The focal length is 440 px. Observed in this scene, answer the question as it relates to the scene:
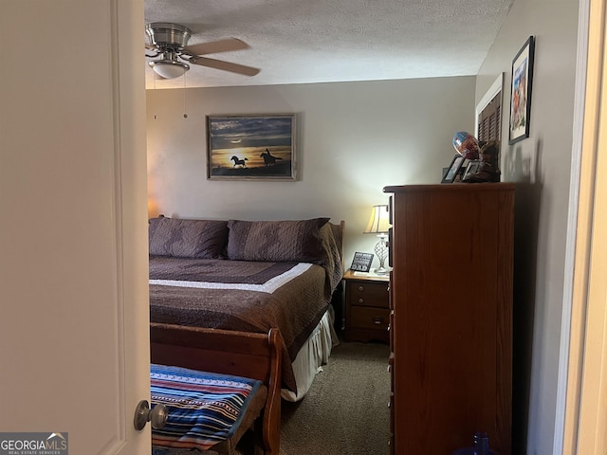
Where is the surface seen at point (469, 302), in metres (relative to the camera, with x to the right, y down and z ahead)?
(0.62, 0.28, 1.63)

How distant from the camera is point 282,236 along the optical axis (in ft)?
12.1

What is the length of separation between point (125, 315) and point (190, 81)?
365 centimetres

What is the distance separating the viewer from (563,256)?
1.23 metres

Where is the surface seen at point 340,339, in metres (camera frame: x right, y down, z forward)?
(0.33, 0.98, 3.80)

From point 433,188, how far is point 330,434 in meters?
1.50

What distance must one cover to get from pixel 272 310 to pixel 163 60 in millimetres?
1621

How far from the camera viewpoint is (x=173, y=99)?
4367 millimetres

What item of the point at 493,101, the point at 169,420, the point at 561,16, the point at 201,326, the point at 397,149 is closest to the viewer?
the point at 561,16

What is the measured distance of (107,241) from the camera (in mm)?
743

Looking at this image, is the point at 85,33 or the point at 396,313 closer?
the point at 85,33

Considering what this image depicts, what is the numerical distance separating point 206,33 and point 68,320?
2479mm

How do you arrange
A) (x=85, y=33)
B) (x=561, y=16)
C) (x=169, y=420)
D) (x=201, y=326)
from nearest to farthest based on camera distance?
(x=85, y=33) → (x=561, y=16) → (x=169, y=420) → (x=201, y=326)

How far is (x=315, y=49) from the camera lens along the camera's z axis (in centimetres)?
303

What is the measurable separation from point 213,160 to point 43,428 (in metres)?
3.86

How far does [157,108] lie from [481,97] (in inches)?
119

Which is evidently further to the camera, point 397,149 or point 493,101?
point 397,149

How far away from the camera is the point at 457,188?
1.61 meters

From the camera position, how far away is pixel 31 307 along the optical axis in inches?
22.7

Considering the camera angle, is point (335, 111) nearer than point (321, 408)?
No

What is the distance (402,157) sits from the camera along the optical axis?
12.8 feet

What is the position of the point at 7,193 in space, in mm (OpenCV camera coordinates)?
(-363, -41, 534)

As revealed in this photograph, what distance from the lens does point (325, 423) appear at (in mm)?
2467
